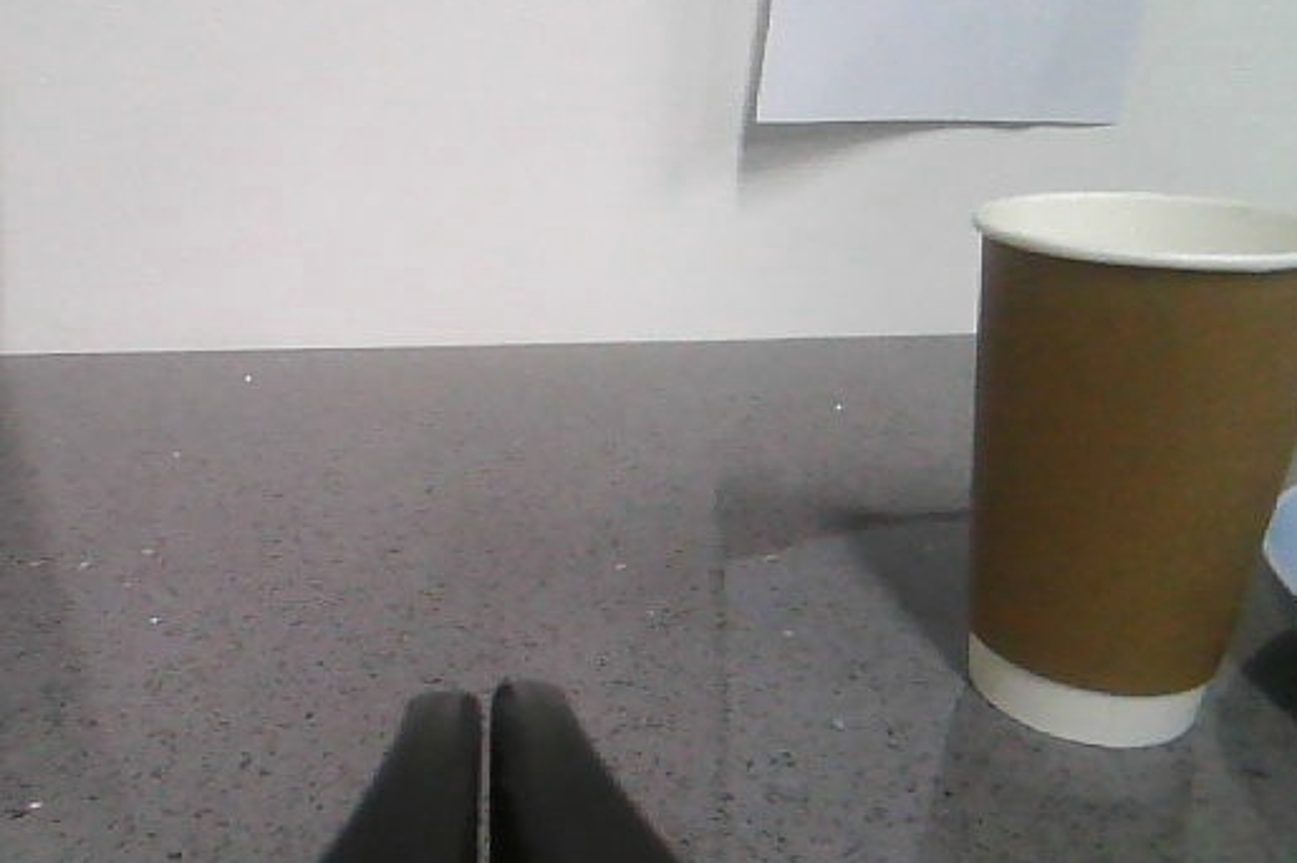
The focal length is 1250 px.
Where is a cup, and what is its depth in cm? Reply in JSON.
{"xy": [1146, 319], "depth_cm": 27.6}
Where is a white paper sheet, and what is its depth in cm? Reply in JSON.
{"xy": [917, 11], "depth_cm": 61.1}
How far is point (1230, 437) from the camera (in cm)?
28.0
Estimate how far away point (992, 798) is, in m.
0.288
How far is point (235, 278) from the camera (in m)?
0.654
